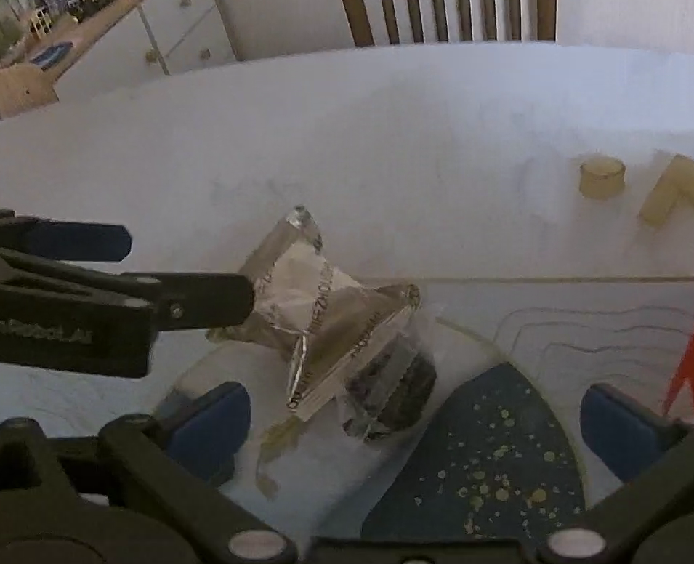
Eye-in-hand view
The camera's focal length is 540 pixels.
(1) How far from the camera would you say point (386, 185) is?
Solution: 380mm
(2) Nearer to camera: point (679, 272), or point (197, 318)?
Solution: point (197, 318)
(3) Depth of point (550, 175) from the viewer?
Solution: 347mm
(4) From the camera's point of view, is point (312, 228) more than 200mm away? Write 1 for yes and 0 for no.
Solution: 1
